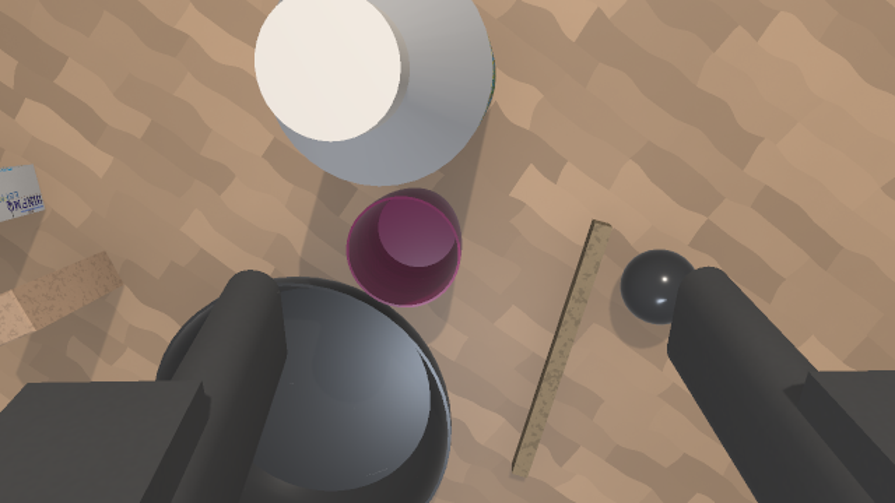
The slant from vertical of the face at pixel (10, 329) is 90°.
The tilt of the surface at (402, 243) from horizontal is 0°.
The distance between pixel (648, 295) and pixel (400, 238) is 5 inches.
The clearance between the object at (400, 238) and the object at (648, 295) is 3 inches.
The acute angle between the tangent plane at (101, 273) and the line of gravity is 0°.
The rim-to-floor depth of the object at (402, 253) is 2 inches.
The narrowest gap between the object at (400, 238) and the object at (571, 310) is 2 inches.
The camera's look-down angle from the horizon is 74°.
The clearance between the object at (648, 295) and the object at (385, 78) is 4 inches.
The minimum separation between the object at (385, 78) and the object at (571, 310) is 3 inches.
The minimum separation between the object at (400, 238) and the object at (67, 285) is 5 inches.
